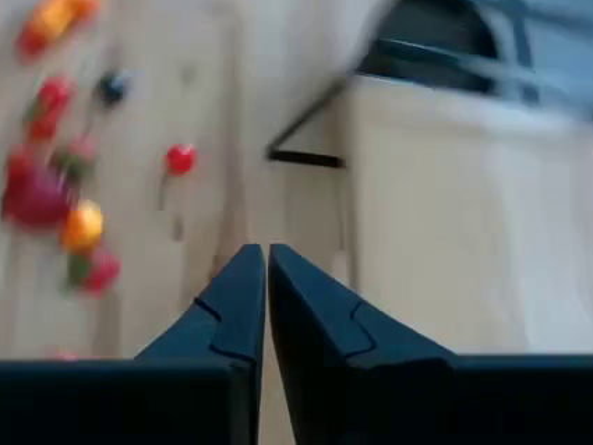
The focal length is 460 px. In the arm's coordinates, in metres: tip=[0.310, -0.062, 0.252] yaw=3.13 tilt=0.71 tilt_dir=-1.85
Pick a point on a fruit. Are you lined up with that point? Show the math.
Fruit: at (39, 194)
Where the gripper would land, going straight down: (169, 319)
Gap right in the picture ~ -0.098 m
Gap up in the picture ~ 0.081 m
Picture right, in the arm's axes = (cos(yaw), sin(yaw)) = (cos(3.13), sin(3.13)) = (-1.000, 0.012)
Picture up, in the arm's axes = (-sin(yaw), cos(yaw)) = (-0.012, -1.000)
Move = gap right * picture right + gap up * picture up = -0.098 * (-1.000, 0.012) + 0.081 * (-0.012, -1.000) = (0.097, -0.082) m
Target = tip + move = (0.310, -0.062) + (0.097, -0.082) = (0.407, -0.144) m
Distance to move = sqrt(0.097**2 + (-0.082)**2) = 0.127 m
Lined up (within 0.02 m)? 0.127 >= 0.02, so no
